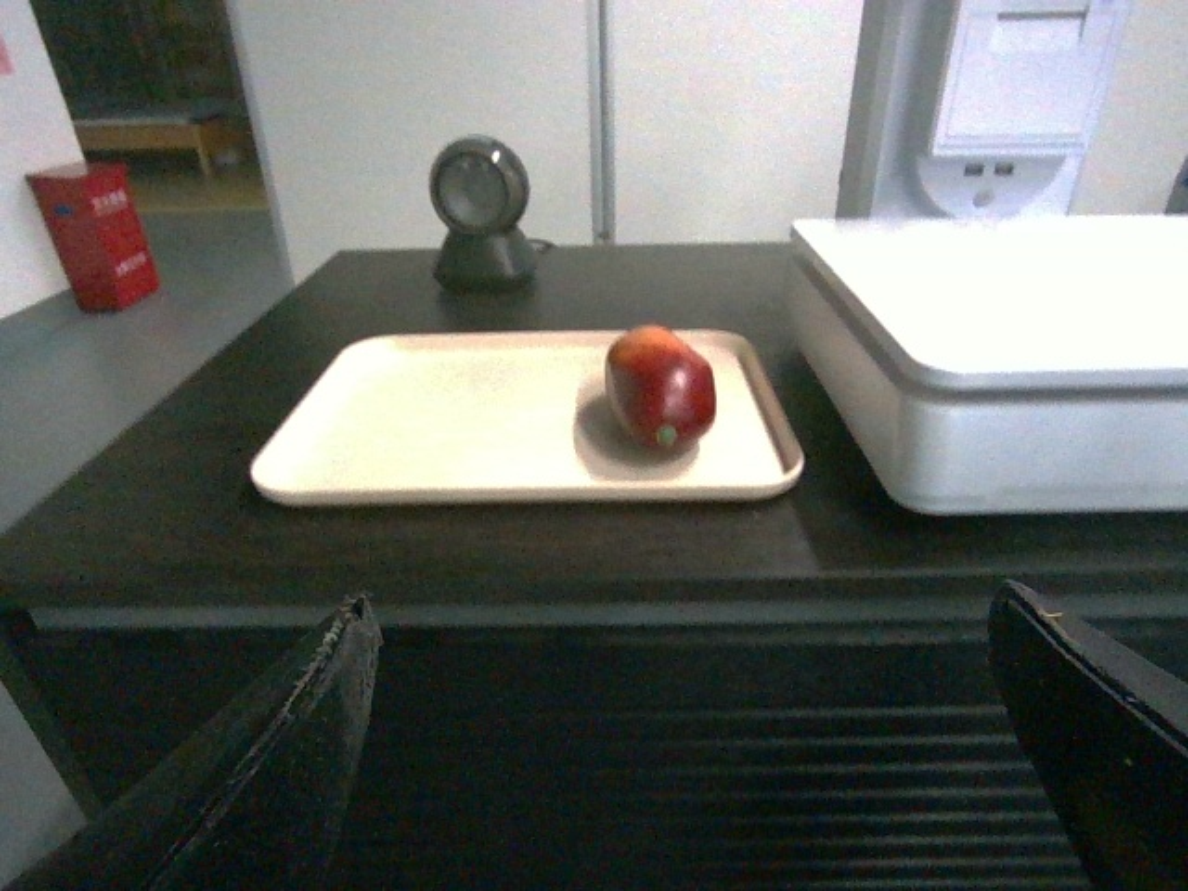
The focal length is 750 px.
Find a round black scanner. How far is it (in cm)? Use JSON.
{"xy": [485, 208], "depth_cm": 69.5}
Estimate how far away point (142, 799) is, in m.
0.07
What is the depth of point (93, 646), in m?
0.36
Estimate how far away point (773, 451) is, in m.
0.43
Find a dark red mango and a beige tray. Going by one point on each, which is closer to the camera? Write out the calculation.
Dark red mango: pixel (659, 387), depth ~ 40.2 cm
Beige tray: pixel (429, 418), depth ~ 47.8 cm
Comparison: 40.2 < 47.8
Closer: dark red mango
